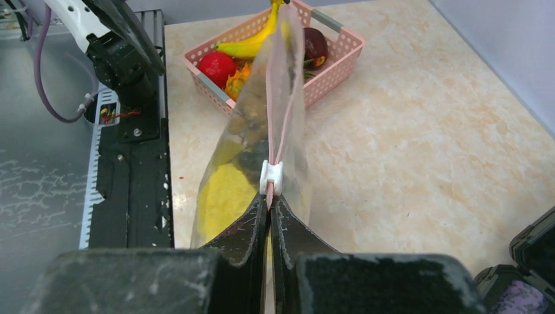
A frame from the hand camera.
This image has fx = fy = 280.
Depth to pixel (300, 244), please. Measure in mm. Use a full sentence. From the viewpoint of this photo, pixel (300, 244) is 82 mm away.
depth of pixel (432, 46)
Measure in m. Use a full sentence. The distance from the camera to pixel (432, 46) is 0.665 m.
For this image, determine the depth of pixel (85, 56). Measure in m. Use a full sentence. Pixel (85, 56) lies at roughly 0.612 m from the camera.
